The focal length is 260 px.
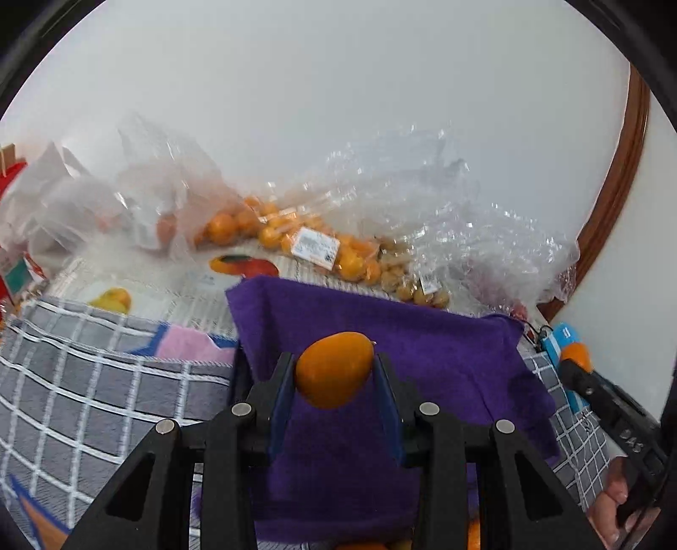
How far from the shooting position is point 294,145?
12.76 inches

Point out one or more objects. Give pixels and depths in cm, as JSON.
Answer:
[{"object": "purple towel", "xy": [423, 360], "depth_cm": 26.4}, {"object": "smooth oval orange fruit", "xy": [334, 369], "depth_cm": 10.5}]

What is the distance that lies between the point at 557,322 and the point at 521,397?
49.0 centimetres

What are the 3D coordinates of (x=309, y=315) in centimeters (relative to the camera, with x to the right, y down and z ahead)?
(-2.4, 2.0, 24.4)

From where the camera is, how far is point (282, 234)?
0.323 meters

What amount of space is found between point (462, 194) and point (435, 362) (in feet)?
0.863

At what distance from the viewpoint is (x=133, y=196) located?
155 millimetres

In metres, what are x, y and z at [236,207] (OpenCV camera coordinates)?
(-0.133, -0.118, 0.321)

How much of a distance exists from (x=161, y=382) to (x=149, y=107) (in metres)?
0.393

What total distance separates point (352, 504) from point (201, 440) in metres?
0.135

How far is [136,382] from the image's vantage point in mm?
150

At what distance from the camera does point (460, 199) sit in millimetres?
335

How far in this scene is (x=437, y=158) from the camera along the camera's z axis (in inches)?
10.37

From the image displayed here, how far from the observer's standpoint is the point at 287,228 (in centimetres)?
32.4

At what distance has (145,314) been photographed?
0.197 metres

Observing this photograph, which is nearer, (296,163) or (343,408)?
(343,408)

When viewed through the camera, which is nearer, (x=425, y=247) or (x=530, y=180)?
(x=425, y=247)

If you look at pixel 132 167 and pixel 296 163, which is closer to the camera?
pixel 132 167
